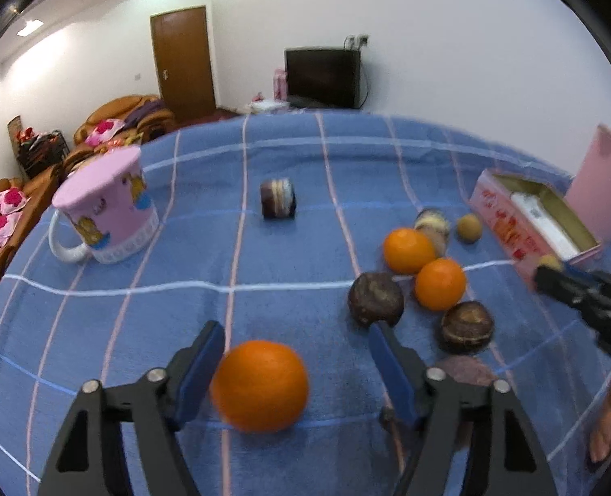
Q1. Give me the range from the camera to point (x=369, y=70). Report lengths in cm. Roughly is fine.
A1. 125cm

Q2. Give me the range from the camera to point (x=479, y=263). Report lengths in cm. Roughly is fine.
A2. 19cm

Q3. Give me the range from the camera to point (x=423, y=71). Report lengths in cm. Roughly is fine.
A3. 98cm

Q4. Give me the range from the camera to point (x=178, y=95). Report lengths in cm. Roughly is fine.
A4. 303cm

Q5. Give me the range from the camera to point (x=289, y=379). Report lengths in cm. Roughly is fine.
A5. 9cm

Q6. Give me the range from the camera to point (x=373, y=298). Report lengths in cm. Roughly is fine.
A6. 14cm

